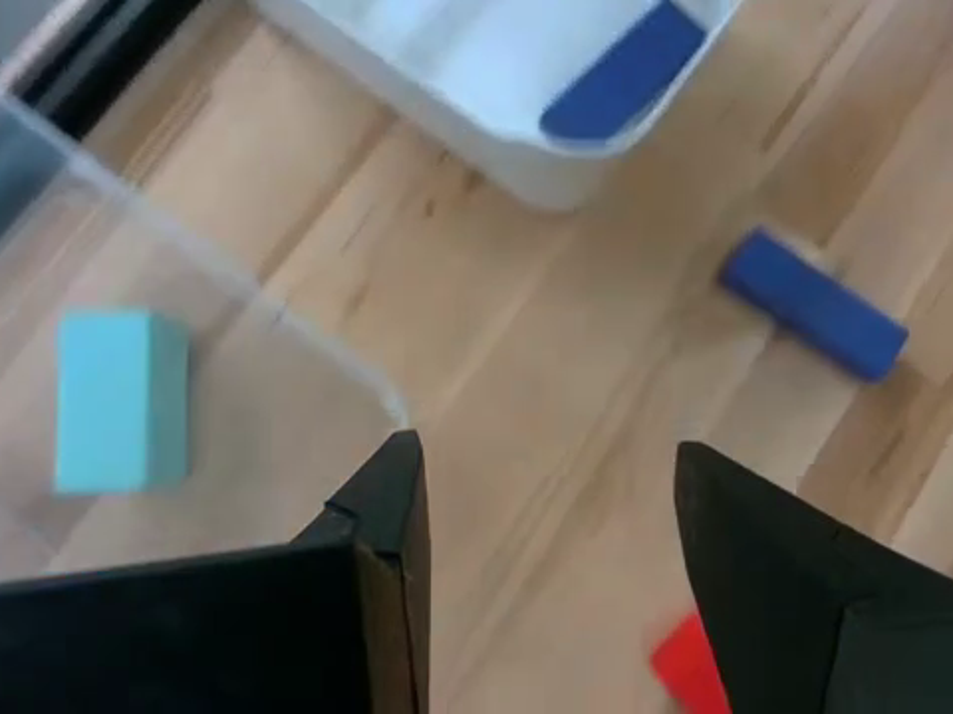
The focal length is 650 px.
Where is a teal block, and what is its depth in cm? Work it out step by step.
Pixel: (122, 397)
Edge pixels: (122, 308), (122, 492)
Apparent span = 492 − 308 = 184 px
Actual span ≈ 6.2 cm
Depth = focal length × actual span ÷ apparent span = 650 × 6.2 ÷ 184 = 21.9 cm
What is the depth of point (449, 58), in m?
0.268
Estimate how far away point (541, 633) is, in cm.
24.9
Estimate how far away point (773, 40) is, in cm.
28.3
